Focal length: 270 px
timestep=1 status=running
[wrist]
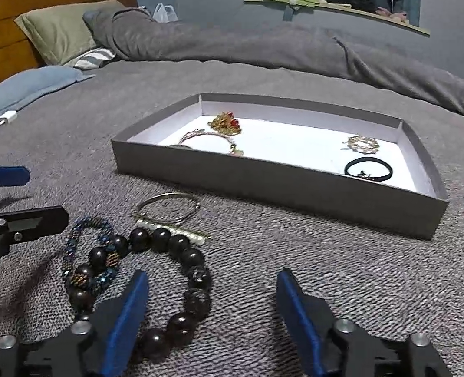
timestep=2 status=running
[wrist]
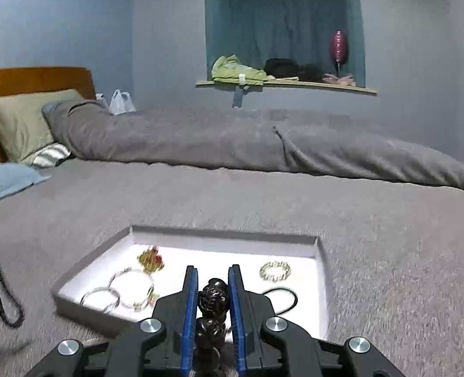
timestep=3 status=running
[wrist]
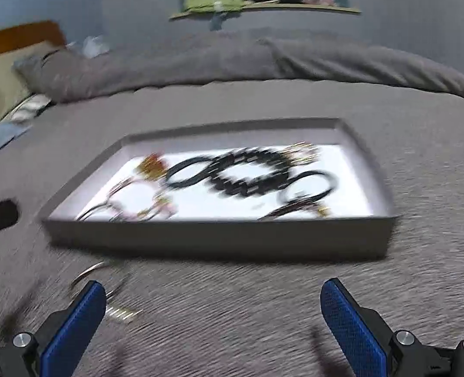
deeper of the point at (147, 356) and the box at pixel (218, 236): the box at pixel (218, 236)
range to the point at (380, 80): 25.0 inches
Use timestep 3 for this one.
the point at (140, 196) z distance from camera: 10.6 inches
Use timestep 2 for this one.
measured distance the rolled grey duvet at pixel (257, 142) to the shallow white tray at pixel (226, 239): 20.4 inches
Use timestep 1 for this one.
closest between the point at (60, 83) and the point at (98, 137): the point at (98, 137)
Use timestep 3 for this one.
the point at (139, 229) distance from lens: 6.7 inches
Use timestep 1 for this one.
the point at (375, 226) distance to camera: 6.9 inches
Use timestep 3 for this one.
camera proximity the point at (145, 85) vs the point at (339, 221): the point at (339, 221)
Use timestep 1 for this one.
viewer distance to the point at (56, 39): 34.5 inches
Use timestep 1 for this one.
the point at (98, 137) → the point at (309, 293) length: 13.1 inches
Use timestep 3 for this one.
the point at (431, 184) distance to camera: 8.9 inches
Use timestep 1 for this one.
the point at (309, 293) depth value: 5.1 inches
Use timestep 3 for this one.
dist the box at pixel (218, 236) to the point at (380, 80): 28.6 inches
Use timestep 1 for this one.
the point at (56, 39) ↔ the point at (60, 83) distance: 17.4 inches
